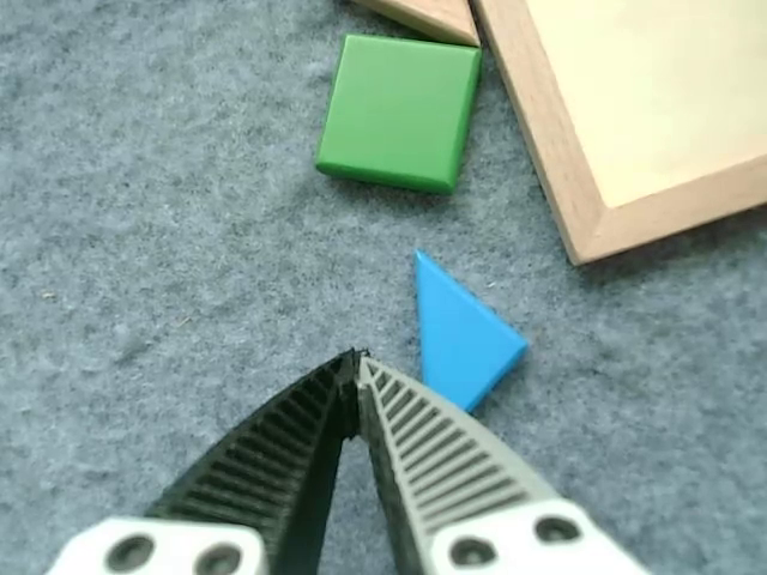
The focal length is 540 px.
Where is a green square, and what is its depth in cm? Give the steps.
Pixel: (403, 92)
Edge pixels: (385, 183), (410, 41)
Size in the image = √((410 − 385)² + (183 − 41)²) = 144 px
True size ≈ 3.5 cm
Distance from the camera = focal length × true size ÷ size in the image = 540 × 3.5 ÷ 144 = 13.1 cm
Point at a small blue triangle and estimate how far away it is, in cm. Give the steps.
Pixel: (470, 347)
Edge pixels: (422, 359), (474, 297)
Size in the image = √((474 − 422)² + (359 − 297)²) = 81 px
True size ≈ 1.9 cm
Distance from the camera = focal length × true size ÷ size in the image = 540 × 1.9 ÷ 81 = 12.7 cm
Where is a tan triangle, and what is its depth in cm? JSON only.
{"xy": [446, 20], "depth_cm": 13.2}
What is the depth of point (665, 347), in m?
0.127
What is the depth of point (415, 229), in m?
0.139
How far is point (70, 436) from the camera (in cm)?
15.1
